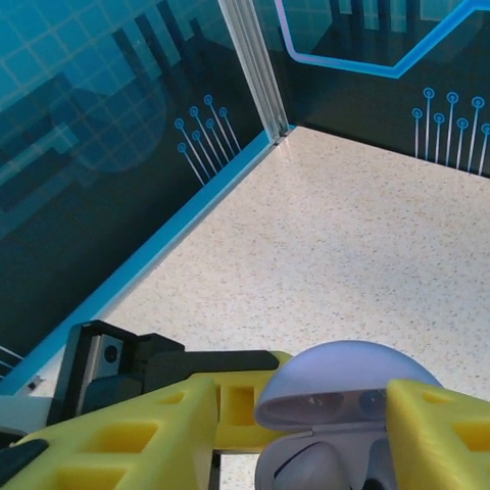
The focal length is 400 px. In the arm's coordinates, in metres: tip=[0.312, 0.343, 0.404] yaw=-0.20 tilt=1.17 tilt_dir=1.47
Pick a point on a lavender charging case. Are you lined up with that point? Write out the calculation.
Lavender charging case: pixel (345, 377)
Where the gripper would land, going straight down: (301, 397)
Error right in the image ≈ 0.012 m
Error up in the image ≈ 0.003 m
Image right, in the arm's axes = (cos(yaw), sin(yaw)) = (cos(-0.20), sin(-0.20)) = (0.980, -0.199)
Image up, in the arm's axes = (-sin(yaw), cos(yaw)) = (0.199, 0.980)
Move = error right × image right + error up × image up = 0.012 × (0.980, -0.199) + 0.003 × (0.199, 0.980) = (0.012, 0.001) m
Target = tip + move = (0.312, 0.343) + (0.012, 0.001) = (0.324, 0.344) m
Length of the move = √(0.012² + 0.001²) = 0.012 m
Lined up (within 0.02 m)? 0.012 < 0.02, so yes
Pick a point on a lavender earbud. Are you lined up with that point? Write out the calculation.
Lavender earbud: pixel (309, 473)
Where the gripper would land, going straight down: (301, 397)
Error right in the image ≈ -0.002 m
Error up in the image ≈ -0.012 m
Image right, in the arm's axes = (cos(yaw), sin(yaw)) = (cos(-0.20), sin(-0.20)) = (0.980, -0.199)
Image up, in the arm's axes = (-sin(yaw), cos(yaw)) = (0.199, 0.980)
Move = error right × image right + error up × image up = -0.002 × (0.980, -0.199) + (-0.012) × (0.199, 0.980) = (-0.004, -0.011) m
Target = tip + move = (0.312, 0.343) + (-0.004, -0.011) = (0.308, 0.332) m
Length of the move = √((-0.004)² + (-0.011)²) = 0.012 m
Lined up (within 0.02 m)? 0.012 < 0.02, so yes
